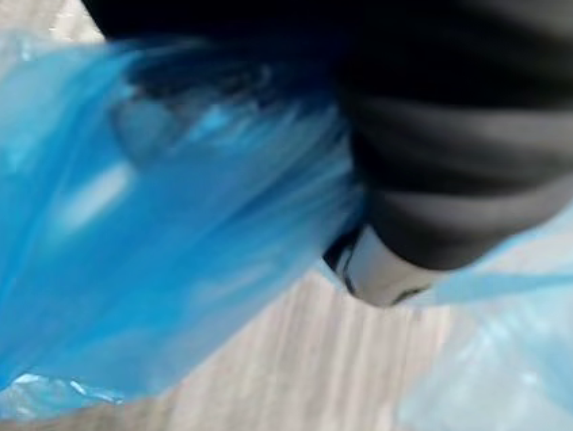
<question>Camera-to-dark hand cover at [453, 187] range?</question>
<answer>5.8 centimetres</answer>
<question>Estimate the camera's range to the bag at [99, 231].</question>
<answer>10.8 centimetres</answer>
<question>What's the camera depth reading for the point at [129, 175]?</question>
<answer>10.1 centimetres</answer>
<question>What's the depth of the point at [222, 79] in this frame?</question>
<answer>7.9 centimetres</answer>
